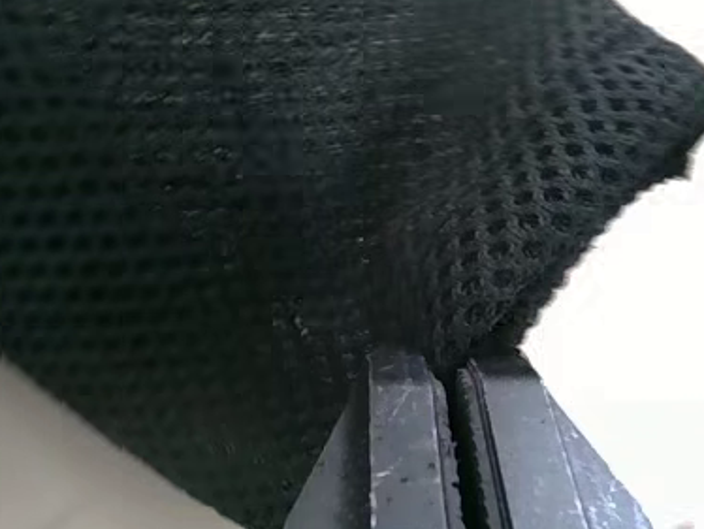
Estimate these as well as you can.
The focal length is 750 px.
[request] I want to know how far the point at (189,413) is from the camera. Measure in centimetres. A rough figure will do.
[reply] 12 centimetres, roughly.
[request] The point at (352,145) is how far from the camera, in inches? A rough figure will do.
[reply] That's 4 inches.
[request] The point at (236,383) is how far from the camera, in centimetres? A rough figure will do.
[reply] It's 11 centimetres away.
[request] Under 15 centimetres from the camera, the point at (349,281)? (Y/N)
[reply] Y.
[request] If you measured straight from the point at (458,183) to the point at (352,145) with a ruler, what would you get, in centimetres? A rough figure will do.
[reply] ~2 centimetres
